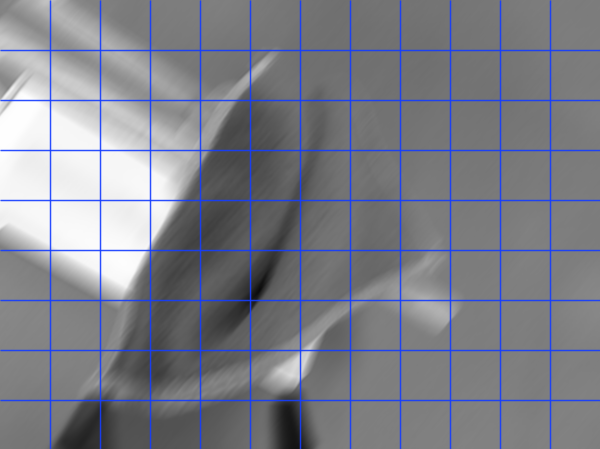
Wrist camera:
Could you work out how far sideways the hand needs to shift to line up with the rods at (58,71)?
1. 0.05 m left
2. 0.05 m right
1
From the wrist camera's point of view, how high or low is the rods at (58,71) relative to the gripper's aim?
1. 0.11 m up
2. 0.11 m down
1
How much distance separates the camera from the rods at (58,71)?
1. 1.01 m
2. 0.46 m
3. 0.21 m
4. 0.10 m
3
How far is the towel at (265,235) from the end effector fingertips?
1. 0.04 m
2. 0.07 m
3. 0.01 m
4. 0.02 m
2
